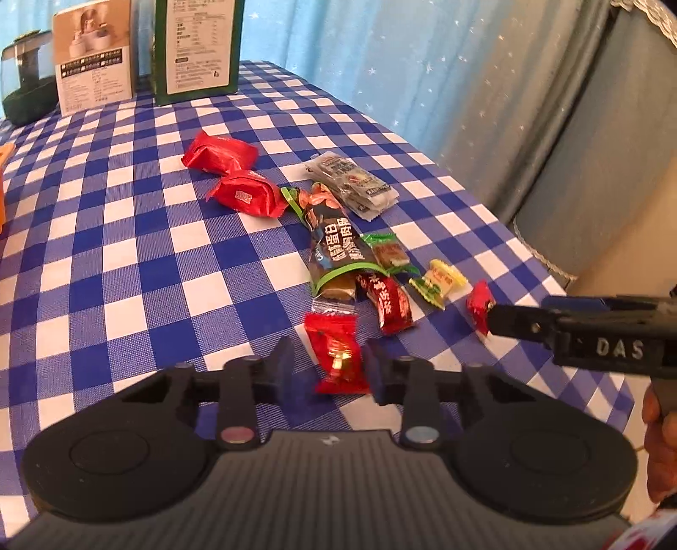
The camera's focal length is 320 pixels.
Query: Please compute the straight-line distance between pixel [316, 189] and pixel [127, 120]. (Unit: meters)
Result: roughly 0.291m
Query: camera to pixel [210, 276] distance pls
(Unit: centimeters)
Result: roughly 19.4cm
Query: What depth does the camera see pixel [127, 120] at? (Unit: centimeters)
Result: roughly 31.7cm
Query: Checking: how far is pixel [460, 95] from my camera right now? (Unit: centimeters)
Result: roughly 85.2cm
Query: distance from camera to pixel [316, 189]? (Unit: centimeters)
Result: roughly 25.1cm
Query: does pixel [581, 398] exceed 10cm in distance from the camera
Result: yes
